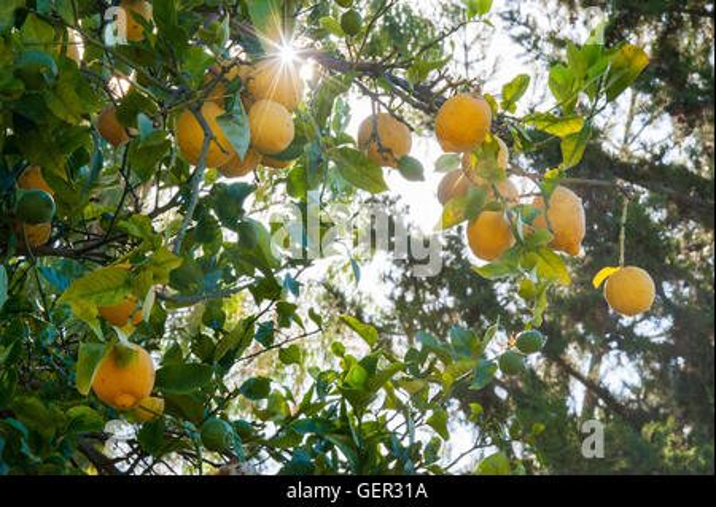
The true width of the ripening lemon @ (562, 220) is 5.9 cm.
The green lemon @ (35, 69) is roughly 5.2 cm across.
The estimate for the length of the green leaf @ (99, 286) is 7.4 cm.
